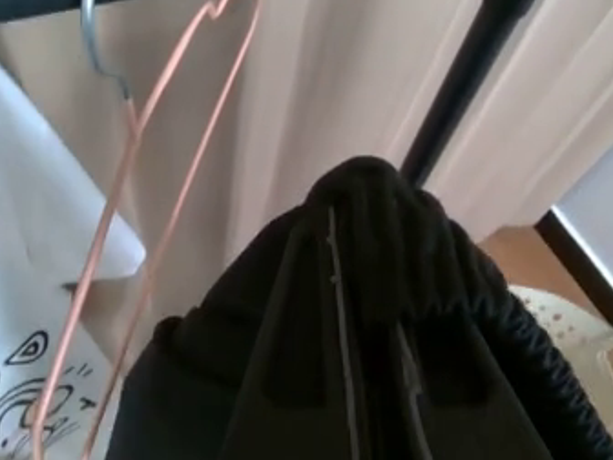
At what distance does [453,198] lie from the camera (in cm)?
121.7

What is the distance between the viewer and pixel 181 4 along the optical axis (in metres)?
0.50

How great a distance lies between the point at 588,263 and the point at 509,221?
0.23 metres

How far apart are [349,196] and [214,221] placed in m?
0.63

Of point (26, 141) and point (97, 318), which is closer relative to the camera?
point (26, 141)

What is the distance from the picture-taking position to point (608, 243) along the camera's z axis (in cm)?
149.2

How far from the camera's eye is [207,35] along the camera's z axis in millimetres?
512

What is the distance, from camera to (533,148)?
118.4cm

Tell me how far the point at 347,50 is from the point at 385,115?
11.7cm

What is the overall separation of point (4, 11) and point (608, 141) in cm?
142.8

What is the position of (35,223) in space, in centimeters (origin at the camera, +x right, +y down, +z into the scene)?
(-21.6, -0.5, 48.0)

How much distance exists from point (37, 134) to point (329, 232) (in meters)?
0.39

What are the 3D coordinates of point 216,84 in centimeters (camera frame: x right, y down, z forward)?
(-8.2, -13.3, 55.3)

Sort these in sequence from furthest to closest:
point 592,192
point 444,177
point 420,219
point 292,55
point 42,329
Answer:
point 592,192 → point 444,177 → point 292,55 → point 42,329 → point 420,219

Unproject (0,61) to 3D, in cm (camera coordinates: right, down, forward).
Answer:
(-20.3, -11.2, 40.1)

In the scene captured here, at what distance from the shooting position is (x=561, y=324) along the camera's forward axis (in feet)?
3.98

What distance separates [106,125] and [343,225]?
1.630 feet

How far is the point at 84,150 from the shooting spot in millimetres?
543

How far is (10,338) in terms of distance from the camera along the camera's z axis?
1.318ft

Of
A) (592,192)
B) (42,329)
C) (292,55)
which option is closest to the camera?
(42,329)

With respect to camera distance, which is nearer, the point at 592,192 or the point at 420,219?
the point at 420,219

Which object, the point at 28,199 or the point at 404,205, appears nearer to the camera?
the point at 404,205

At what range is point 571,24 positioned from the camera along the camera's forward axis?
2.632 feet
